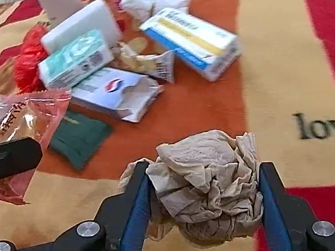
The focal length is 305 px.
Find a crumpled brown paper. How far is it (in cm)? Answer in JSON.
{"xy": [209, 191], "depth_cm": 10.3}
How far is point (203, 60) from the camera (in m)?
0.26
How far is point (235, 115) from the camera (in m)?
0.24
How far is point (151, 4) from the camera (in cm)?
35.4
